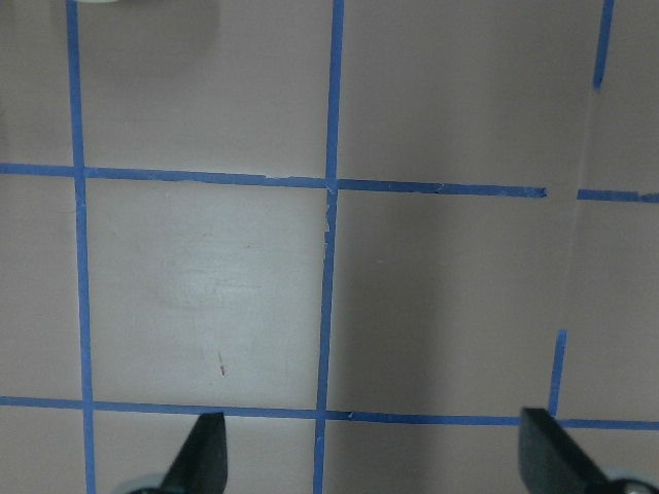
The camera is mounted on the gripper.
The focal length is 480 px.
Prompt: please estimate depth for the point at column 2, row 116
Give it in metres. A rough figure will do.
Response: 0.44 metres.

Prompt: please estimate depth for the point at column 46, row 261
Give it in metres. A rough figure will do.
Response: 0.47 metres.

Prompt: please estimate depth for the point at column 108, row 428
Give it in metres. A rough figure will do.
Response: 0.50 metres.

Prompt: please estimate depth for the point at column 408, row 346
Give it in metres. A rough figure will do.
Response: 0.48 metres.

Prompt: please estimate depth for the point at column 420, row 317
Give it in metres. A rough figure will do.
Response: 0.48 metres.

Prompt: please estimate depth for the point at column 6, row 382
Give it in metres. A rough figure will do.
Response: 0.49 metres.

